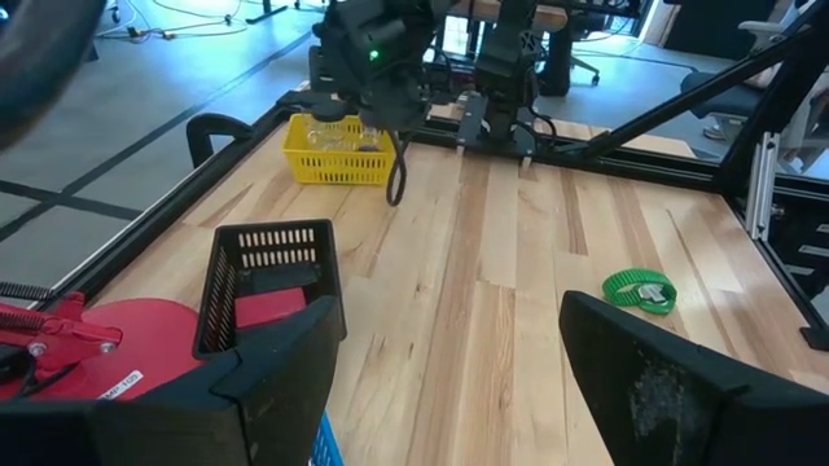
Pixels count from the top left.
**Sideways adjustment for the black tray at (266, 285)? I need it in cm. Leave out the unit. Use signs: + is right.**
-16.1

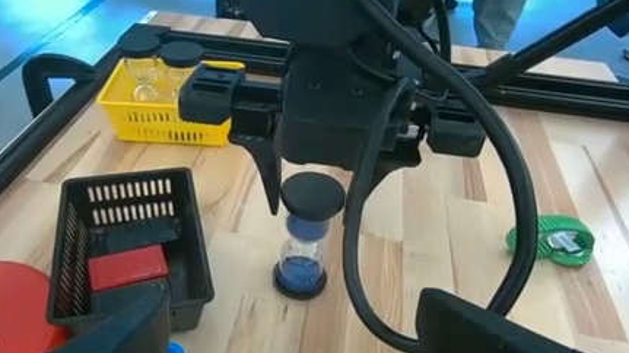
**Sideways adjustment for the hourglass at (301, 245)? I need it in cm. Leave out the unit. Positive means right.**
2.3

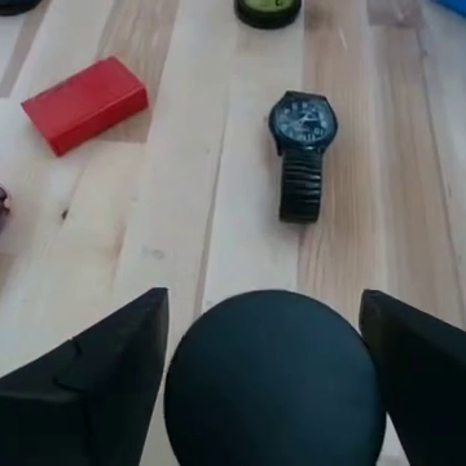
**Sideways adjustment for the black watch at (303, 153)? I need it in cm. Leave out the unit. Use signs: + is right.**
2.8

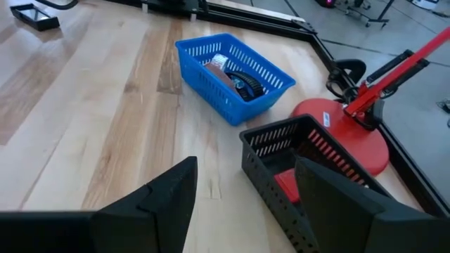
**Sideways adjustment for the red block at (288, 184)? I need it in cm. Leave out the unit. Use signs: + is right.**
5.9

